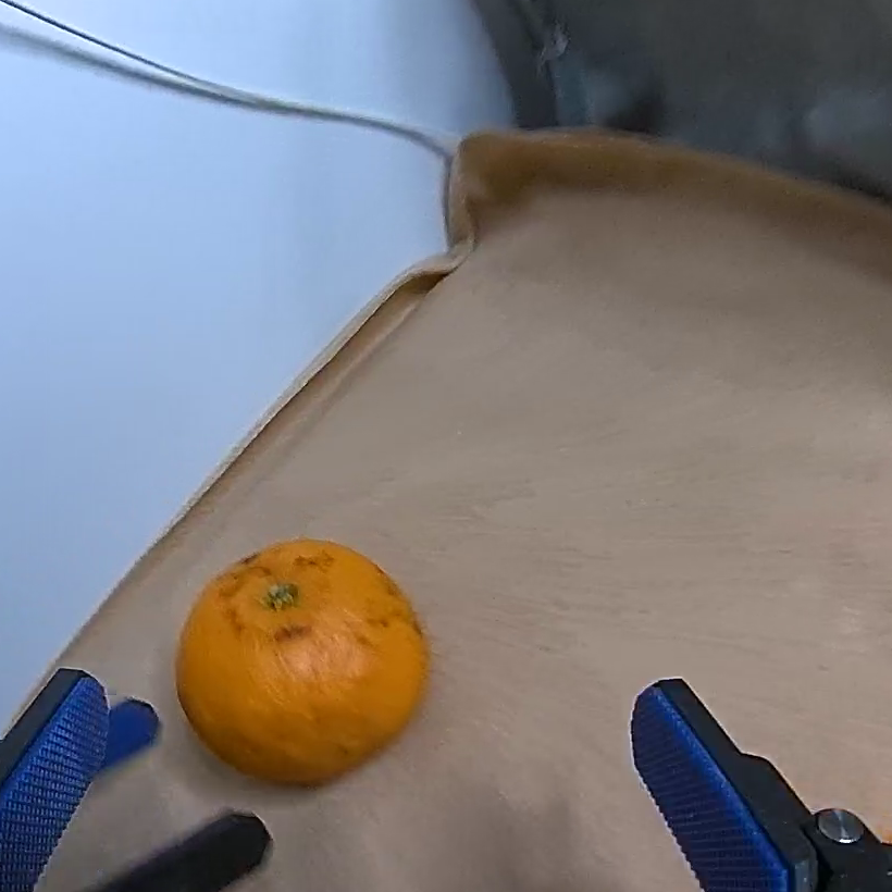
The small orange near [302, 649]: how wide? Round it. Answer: It measures about 7 cm.
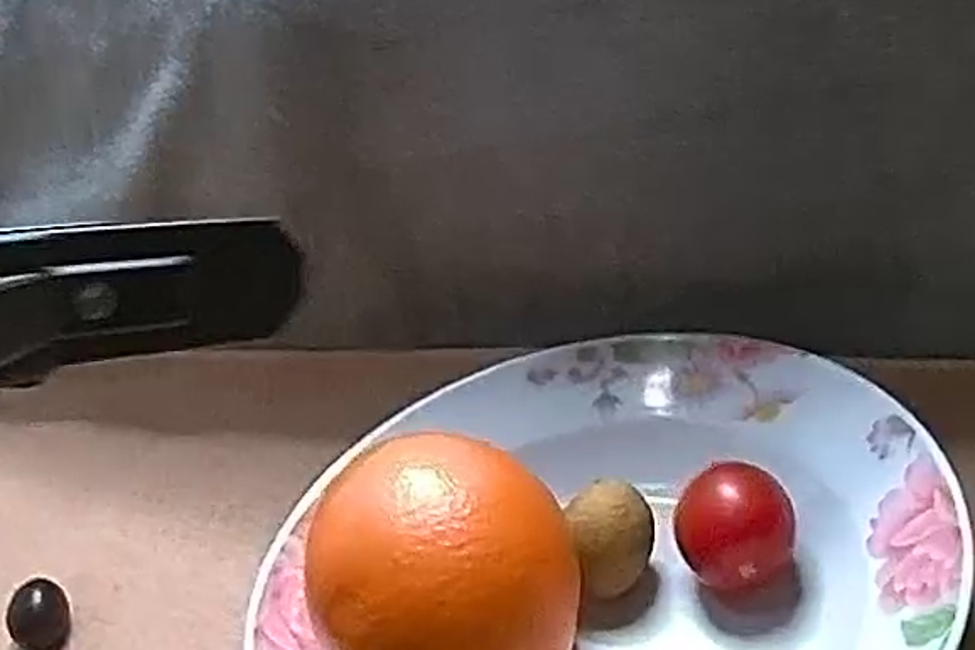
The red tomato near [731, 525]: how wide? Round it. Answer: It measures about 3 cm.
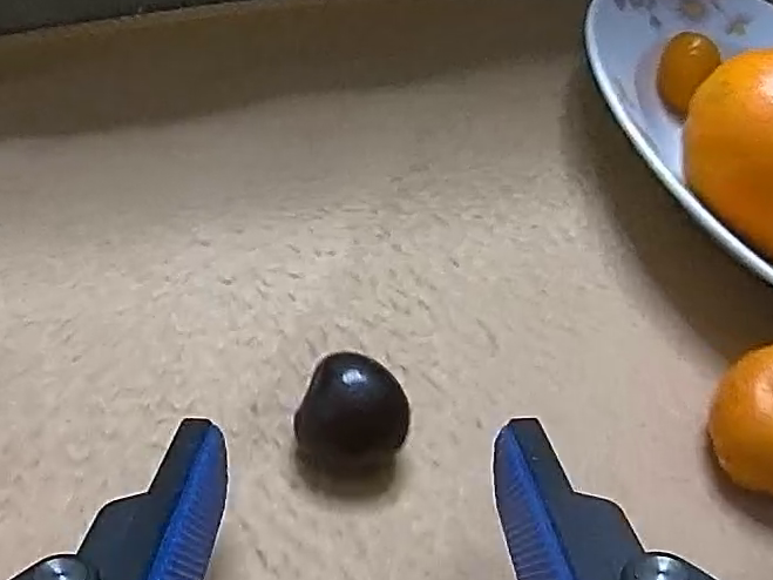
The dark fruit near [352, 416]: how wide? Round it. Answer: It measures about 2 cm.
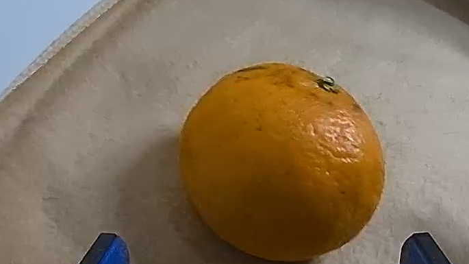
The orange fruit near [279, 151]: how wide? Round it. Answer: It measures about 6 cm.
